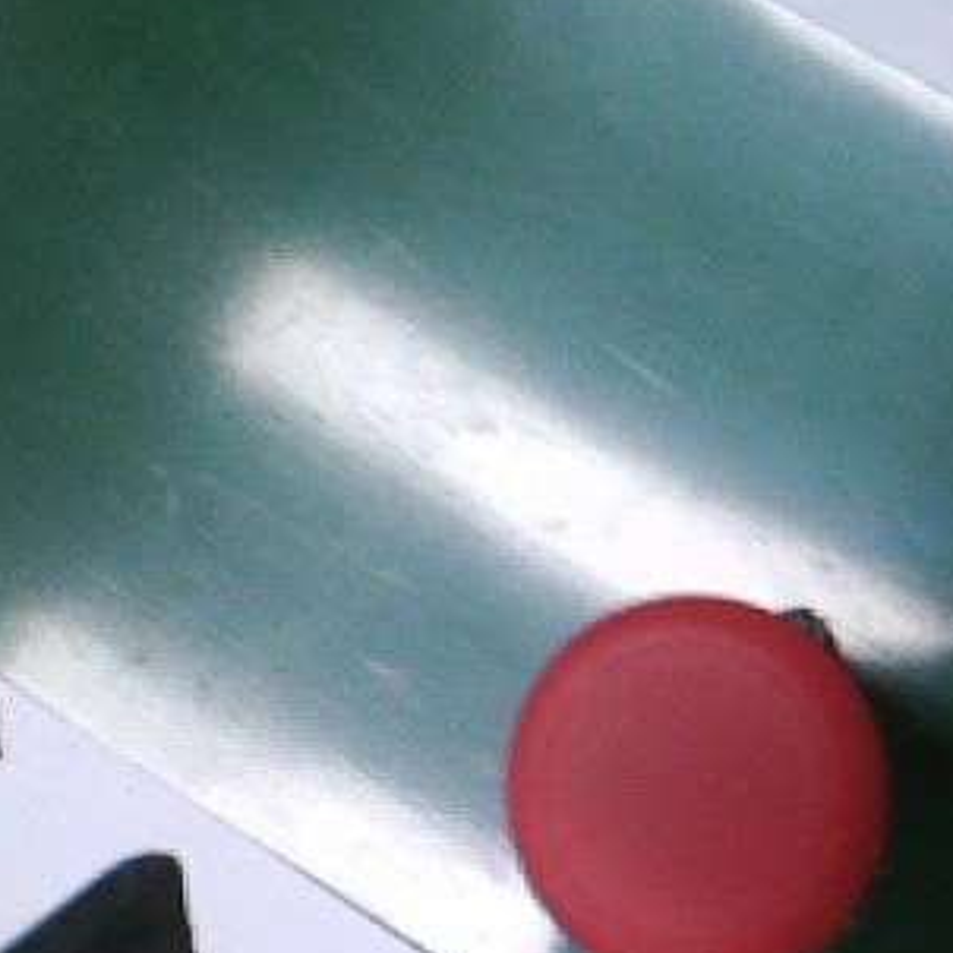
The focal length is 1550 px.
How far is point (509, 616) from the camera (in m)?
0.227
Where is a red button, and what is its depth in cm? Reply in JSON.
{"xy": [698, 790], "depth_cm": 14.4}
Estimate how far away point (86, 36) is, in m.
0.245
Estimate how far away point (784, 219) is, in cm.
22.7
